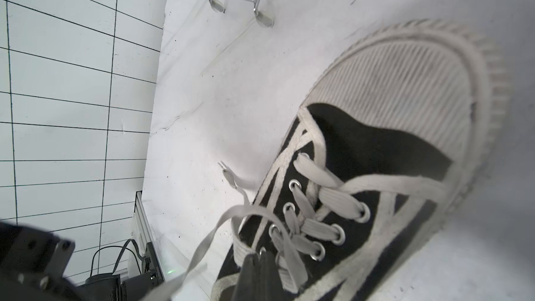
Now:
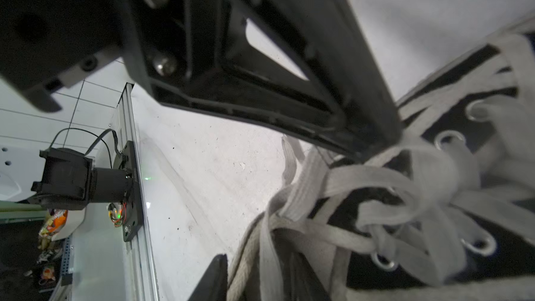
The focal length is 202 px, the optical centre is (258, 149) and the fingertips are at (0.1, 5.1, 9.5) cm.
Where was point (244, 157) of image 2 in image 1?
[224, 225]
